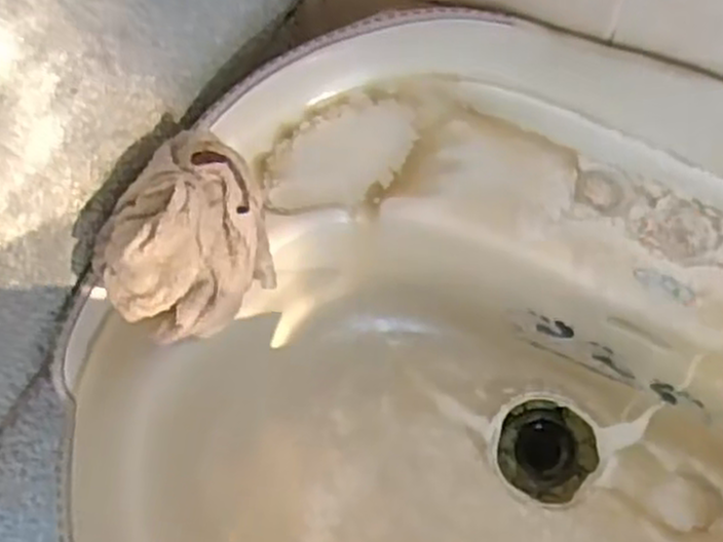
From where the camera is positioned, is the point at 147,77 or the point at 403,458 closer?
the point at 147,77

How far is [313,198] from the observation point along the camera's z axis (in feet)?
1.582

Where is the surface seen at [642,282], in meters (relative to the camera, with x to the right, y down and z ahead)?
(0.154, 0.006, 0.441)

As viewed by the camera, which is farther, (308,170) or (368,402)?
(368,402)

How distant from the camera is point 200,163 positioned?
1.338ft

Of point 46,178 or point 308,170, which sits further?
point 308,170

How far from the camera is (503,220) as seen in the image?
0.452 meters

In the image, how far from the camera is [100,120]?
40.0cm

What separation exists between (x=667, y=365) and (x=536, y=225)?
0.403 feet

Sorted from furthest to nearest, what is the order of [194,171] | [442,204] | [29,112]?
1. [442,204]
2. [194,171]
3. [29,112]

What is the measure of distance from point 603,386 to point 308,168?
25.3 cm

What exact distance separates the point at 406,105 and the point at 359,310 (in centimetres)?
14.0

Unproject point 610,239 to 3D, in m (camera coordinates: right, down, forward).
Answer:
(0.140, -0.018, 0.453)

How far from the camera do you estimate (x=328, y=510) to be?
519 mm

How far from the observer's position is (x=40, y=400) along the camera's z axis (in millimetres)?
482

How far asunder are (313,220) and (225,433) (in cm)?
13.7

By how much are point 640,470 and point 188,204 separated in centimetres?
35.6

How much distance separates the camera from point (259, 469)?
50.2 centimetres

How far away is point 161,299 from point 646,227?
0.266 metres

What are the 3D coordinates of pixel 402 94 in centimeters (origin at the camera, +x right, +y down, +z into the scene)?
(2.4, -10.6, 49.1)

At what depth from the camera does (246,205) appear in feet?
1.335

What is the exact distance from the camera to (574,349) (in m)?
0.526

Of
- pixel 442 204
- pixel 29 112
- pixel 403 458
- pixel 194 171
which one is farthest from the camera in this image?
pixel 403 458
